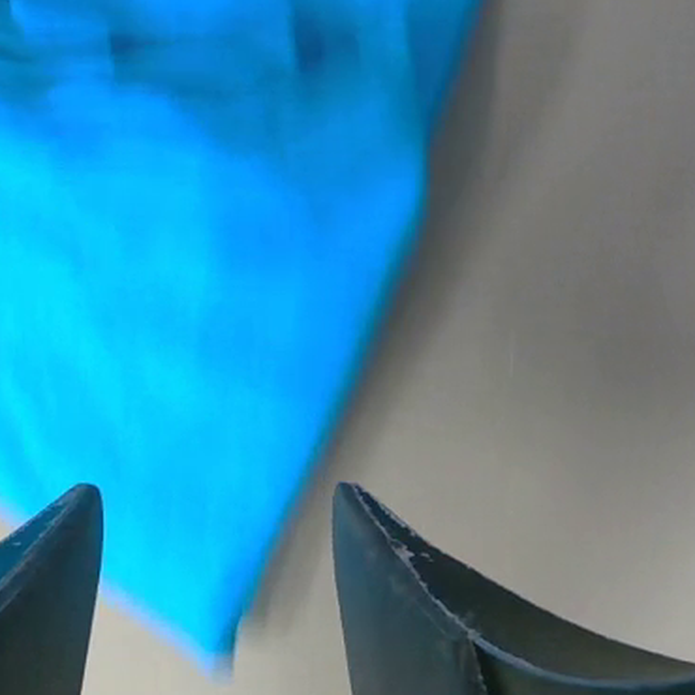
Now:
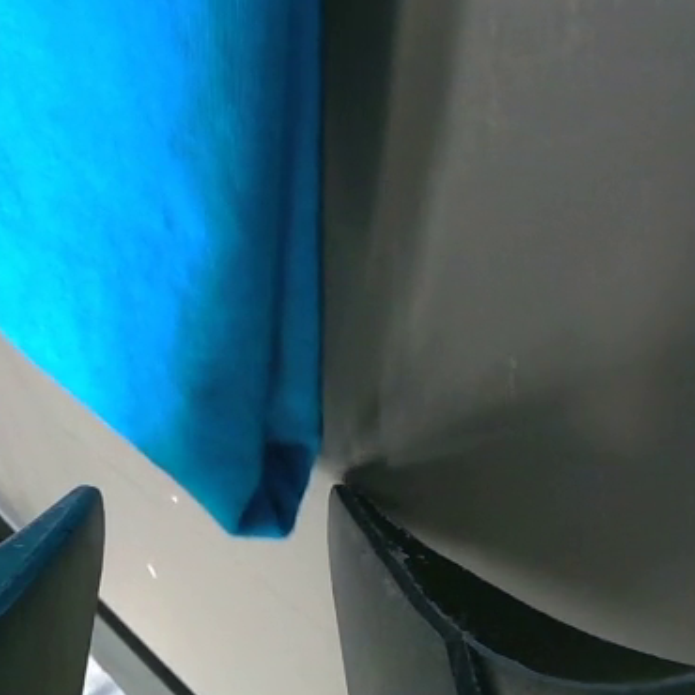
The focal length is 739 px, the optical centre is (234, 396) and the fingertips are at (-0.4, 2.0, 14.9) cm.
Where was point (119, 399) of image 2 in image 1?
[134, 561]
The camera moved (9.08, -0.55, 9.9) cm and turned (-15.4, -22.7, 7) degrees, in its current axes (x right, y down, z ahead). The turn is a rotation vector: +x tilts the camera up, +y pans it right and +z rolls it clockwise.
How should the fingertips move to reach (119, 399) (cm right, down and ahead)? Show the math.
Same point in image 1: (134, 561)
Lens distortion: small
Corrected for the turn = (134, 561) rotated by (15.4, 22.7, -7) degrees = (441, 352)
Disparity in x = 441 − 119 = 322 px
Pixels from centre = 441 − 234 = 207 px
Depth = (focal length × move right − pixels from centre × move ahead) ÷ disparity = (739 × 9.08 − 207 × 9.9) ÷ 322 = (6710.12 − 2049.3) ÷ 322 = 4660.82 ÷ 322 = 14.5 cm
Right of the camera = (x − centre x) × depth ÷ focal length = (119 − 234) × 14.5 ÷ 739 = -2.3 cm
Down from the camera = (y − centre y) × depth ÷ focal length = (399 − 396) × 14.5 ÷ 739 = 0.1 cm
Offset = (right, down, depth) − fingertips = (-2.3, 0.1, 14.5) − (-0.4, 2.0, 14.9) = (-1.9, -1.9, -0.4) cm
Between the fingers? maybe
